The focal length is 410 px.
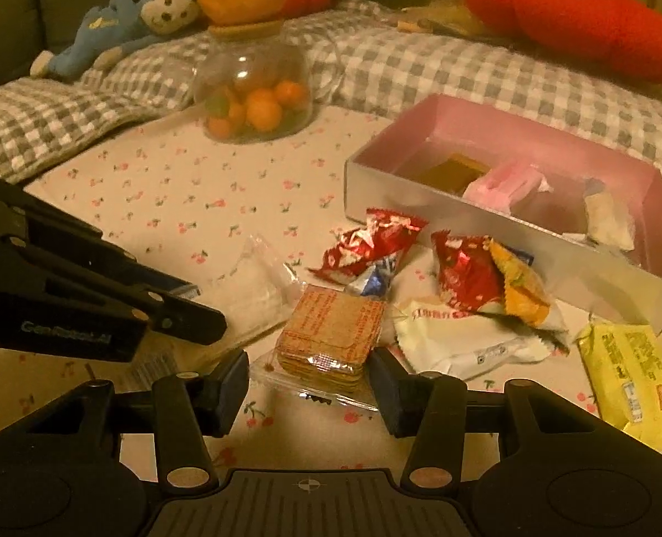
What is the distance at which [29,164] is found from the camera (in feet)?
1.121

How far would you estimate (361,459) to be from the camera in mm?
173

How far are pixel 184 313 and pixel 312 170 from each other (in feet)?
0.786

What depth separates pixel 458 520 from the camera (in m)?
0.048

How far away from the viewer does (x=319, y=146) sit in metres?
0.410

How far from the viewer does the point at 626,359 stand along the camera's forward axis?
0.182 metres

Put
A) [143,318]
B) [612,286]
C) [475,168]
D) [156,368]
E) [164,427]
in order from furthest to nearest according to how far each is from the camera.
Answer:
[475,168], [612,286], [156,368], [143,318], [164,427]

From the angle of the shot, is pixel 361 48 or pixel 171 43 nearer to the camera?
pixel 361 48

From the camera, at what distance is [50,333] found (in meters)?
0.101

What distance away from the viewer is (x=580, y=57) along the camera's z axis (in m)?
0.429

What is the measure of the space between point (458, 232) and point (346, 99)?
0.282m

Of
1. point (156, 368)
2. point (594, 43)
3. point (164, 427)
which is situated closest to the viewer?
point (164, 427)

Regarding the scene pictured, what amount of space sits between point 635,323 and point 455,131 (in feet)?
0.912

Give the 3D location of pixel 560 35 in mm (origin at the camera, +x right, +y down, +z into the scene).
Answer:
(297, -293, 405)

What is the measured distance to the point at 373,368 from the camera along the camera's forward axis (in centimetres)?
12.7

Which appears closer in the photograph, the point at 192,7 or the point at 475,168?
the point at 475,168

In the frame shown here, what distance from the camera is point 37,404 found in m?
0.184

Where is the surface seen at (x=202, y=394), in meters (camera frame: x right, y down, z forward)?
(-0.031, 0.031, 0.094)

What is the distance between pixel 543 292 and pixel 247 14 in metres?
0.364

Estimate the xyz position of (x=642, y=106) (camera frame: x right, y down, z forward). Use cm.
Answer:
(38.4, -19.3, 36.9)

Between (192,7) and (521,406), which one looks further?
(192,7)

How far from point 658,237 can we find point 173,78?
570 mm

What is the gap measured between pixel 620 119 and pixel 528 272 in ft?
0.949
